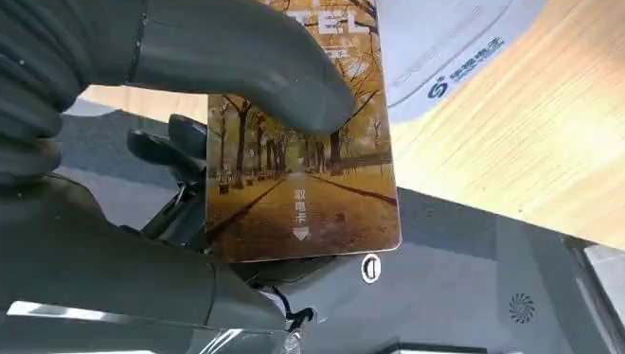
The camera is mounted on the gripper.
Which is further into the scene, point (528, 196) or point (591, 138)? Point (528, 196)
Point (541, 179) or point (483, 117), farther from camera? Point (541, 179)
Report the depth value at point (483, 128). ~234 millimetres
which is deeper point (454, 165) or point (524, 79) Point (454, 165)
